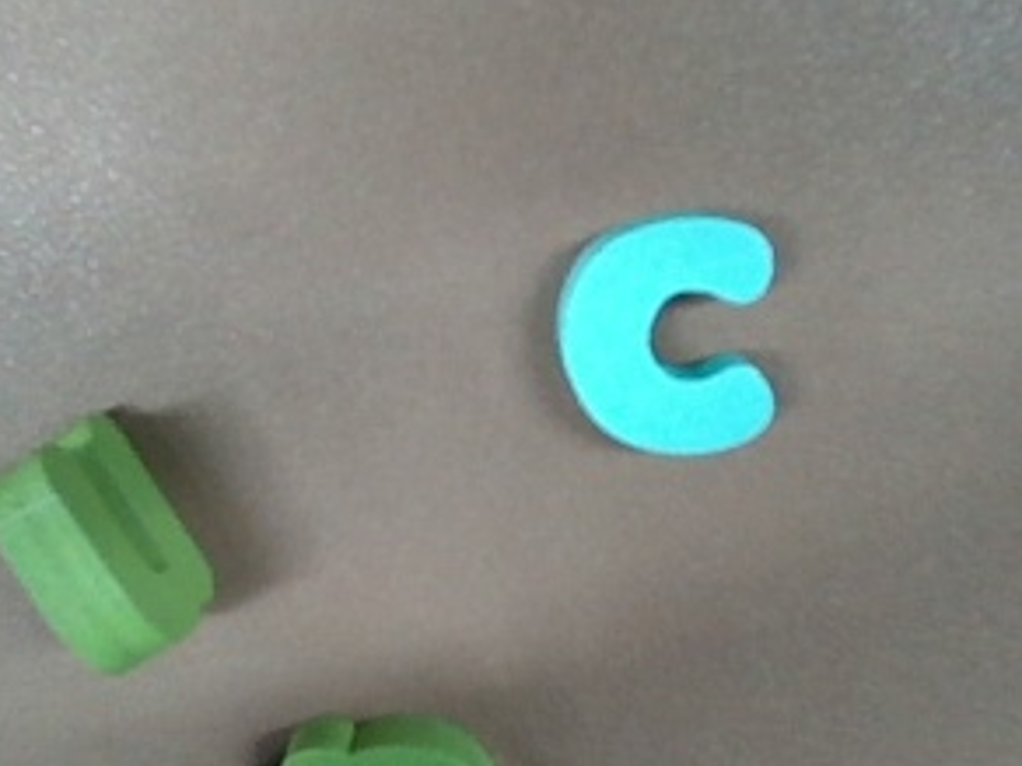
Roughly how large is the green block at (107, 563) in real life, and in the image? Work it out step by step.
Actual size: about 2.3 cm
Edge pixels: (36, 455), (163, 648)
Size in the image = sqrt((163 - 36)^2 + (648 - 455)^2) = 231 px
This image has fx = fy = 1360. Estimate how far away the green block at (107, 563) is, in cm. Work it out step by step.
Distance = focal length * actual size / size in the image = 1360 * 2.3 / 231 = 13.5 cm
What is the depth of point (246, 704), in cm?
15.5
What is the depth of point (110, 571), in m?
0.130
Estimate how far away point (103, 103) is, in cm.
14.2
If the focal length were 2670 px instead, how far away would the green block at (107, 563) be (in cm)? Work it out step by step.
Distance = focal length * actual size / size in the image = 2670 * 2.3 / 231 = 26.6 cm
